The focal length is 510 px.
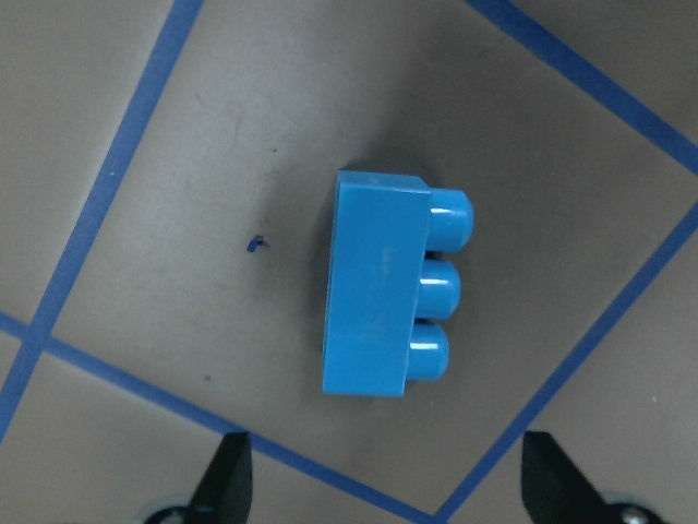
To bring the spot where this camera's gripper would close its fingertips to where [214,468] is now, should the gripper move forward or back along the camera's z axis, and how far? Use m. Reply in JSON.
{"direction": "back", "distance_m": 0.034}

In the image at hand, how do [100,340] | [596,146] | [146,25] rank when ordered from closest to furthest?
[146,25] → [596,146] → [100,340]

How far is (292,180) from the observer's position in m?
0.22

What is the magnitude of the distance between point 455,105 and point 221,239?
119mm

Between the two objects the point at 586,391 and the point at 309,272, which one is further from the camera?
the point at 586,391

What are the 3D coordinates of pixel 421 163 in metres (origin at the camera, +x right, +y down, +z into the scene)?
(0.031, -0.045, 0.224)

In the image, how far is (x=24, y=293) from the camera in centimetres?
23.7

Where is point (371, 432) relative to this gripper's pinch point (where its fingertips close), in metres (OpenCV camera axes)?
(-0.002, 0.034, 0.113)

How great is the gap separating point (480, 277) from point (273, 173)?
4.30 inches

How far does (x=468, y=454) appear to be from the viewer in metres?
0.28

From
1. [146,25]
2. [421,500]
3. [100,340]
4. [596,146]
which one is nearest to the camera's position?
[146,25]

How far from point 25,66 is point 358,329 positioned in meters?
0.17

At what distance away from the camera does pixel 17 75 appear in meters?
0.20

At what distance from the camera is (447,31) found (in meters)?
0.21

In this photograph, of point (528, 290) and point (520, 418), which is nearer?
point (528, 290)

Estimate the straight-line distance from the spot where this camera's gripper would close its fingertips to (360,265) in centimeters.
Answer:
7.3

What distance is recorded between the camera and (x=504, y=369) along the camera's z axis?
0.861ft

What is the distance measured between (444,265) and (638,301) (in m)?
0.11

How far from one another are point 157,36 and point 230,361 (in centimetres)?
15.0

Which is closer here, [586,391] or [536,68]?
[536,68]

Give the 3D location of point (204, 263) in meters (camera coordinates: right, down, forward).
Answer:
(-0.069, 0.000, 0.236)

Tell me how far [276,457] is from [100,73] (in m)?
0.20

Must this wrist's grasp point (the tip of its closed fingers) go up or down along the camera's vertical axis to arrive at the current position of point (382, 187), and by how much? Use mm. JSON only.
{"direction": "up", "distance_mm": 87}

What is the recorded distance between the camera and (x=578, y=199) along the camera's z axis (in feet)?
0.76

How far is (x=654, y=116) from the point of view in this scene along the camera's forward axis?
0.22m

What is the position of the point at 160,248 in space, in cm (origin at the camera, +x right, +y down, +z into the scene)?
(-8.8, -0.7, 23.2)

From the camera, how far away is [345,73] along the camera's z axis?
0.21m
